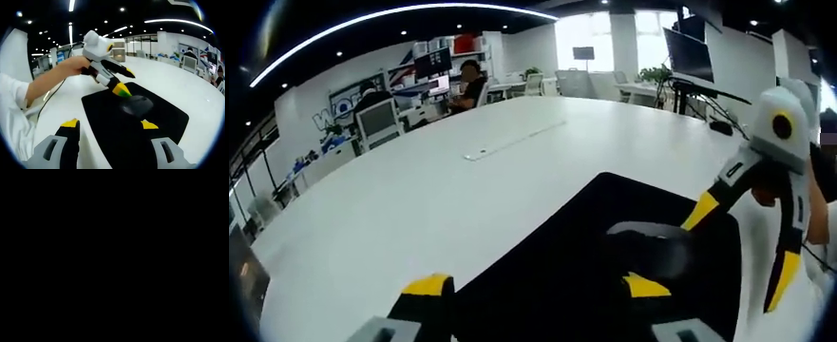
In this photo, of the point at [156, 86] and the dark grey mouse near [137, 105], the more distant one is the point at [156, 86].
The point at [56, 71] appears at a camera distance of 18.8 centimeters.
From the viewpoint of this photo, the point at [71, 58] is 17.8 centimeters away.
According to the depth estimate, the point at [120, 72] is 24.9 centimeters from the camera.
